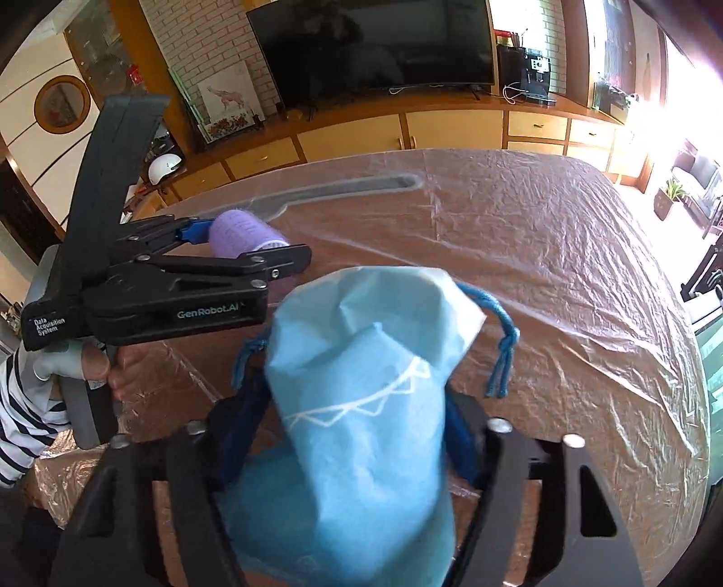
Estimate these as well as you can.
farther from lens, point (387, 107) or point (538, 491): point (387, 107)
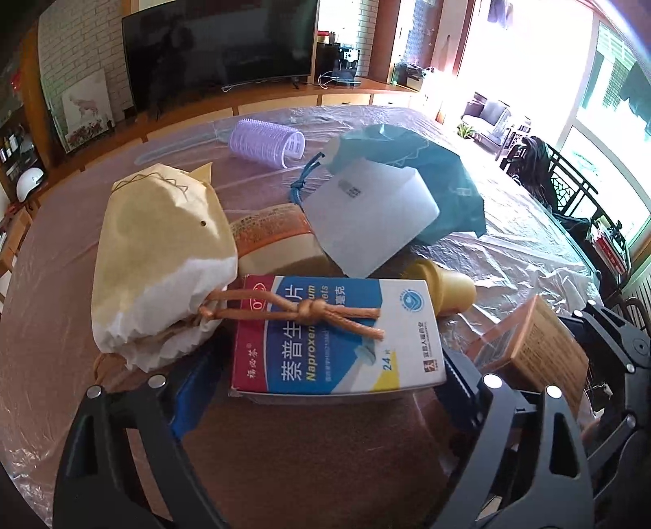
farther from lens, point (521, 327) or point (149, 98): point (149, 98)
